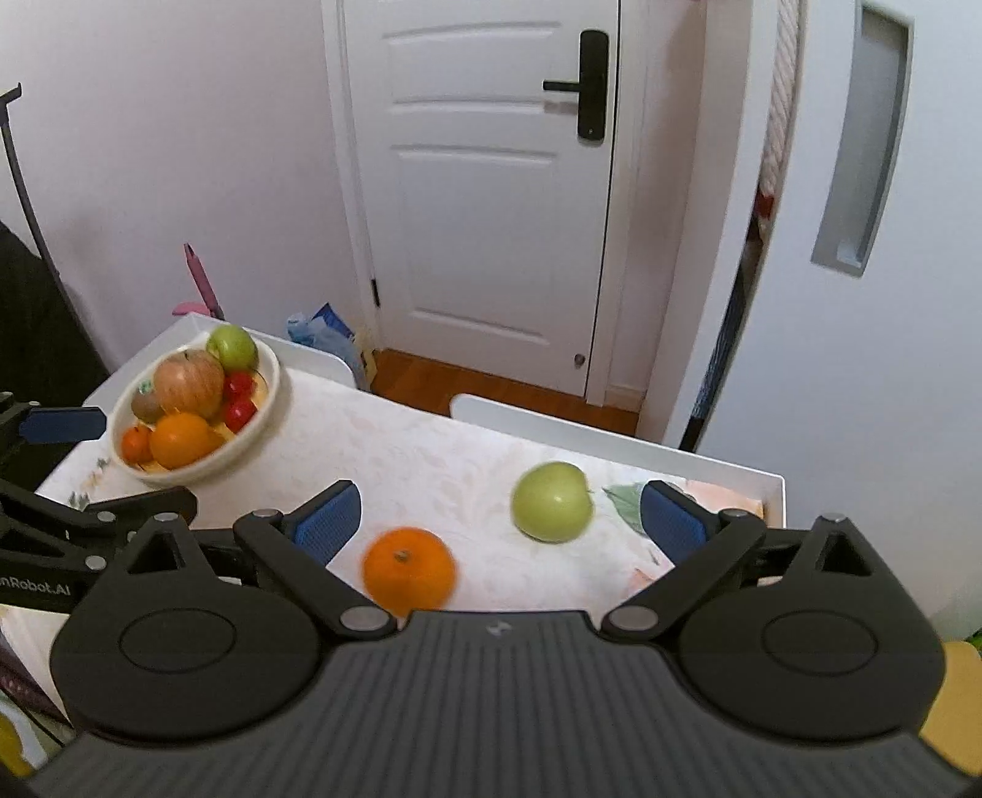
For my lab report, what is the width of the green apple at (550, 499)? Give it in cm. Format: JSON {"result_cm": 5.3}
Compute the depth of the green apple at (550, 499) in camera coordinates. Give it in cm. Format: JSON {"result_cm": 28.2}
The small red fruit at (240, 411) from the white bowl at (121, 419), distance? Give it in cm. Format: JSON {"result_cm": 15.6}
